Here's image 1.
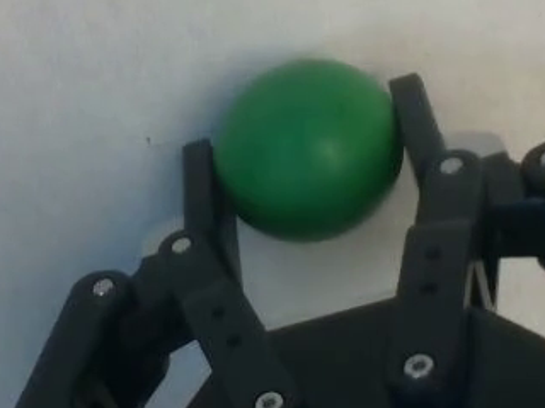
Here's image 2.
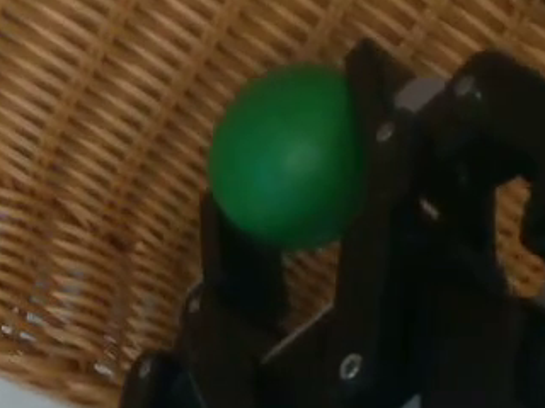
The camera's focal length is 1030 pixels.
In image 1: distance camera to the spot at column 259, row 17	0.259 meters
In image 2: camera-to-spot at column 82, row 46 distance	0.287 meters
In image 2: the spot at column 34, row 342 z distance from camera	0.293 meters
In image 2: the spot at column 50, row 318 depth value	0.297 meters
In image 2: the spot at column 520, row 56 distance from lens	0.305 meters
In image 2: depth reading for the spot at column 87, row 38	0.286 meters
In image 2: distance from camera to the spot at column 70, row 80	0.292 meters
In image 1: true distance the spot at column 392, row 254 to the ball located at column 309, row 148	0.078 meters
